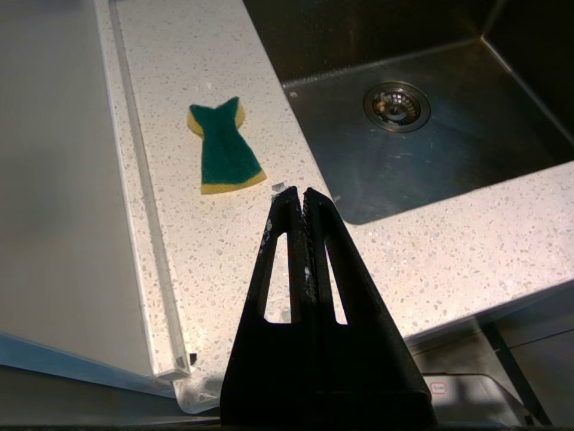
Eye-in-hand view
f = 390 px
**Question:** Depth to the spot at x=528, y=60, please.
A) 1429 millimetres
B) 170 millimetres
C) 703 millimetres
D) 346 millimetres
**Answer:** C)

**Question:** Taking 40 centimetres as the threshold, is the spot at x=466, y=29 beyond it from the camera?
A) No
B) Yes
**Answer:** B)

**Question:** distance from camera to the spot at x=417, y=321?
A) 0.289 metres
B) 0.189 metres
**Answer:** A)

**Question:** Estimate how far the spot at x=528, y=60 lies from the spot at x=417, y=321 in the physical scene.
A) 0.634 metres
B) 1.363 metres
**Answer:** A)

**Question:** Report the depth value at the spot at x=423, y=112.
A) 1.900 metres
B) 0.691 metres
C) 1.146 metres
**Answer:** B)

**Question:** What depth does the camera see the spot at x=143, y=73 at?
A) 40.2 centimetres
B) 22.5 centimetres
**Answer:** A)

